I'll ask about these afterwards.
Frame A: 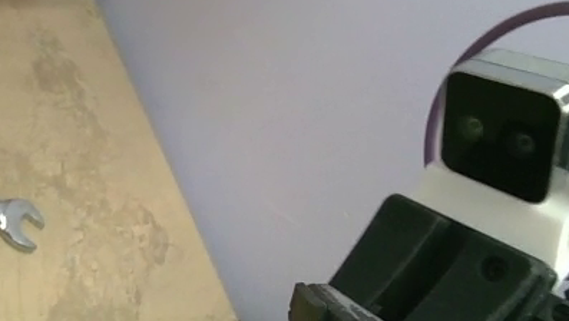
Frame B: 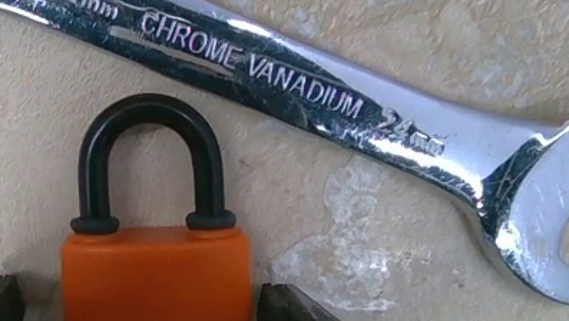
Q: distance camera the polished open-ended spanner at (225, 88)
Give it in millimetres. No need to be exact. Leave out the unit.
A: 138
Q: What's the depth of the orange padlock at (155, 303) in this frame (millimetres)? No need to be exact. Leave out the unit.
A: 127
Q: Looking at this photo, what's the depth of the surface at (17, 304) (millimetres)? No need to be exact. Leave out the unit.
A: 138
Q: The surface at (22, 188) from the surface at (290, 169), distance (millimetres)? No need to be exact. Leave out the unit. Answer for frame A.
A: 356
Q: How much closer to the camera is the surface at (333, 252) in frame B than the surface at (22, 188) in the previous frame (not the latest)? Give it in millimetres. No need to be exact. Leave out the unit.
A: 386
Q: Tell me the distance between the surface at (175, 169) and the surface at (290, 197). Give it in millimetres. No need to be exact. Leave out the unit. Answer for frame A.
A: 168
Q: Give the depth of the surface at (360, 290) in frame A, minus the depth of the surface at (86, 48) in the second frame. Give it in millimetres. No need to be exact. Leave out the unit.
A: 68
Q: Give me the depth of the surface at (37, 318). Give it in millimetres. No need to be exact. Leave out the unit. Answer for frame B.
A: 144
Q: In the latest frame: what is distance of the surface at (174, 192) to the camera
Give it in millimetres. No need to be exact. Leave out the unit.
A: 146
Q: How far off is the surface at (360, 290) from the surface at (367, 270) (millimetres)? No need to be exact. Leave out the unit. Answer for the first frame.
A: 7
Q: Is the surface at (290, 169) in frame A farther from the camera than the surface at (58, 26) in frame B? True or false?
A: True
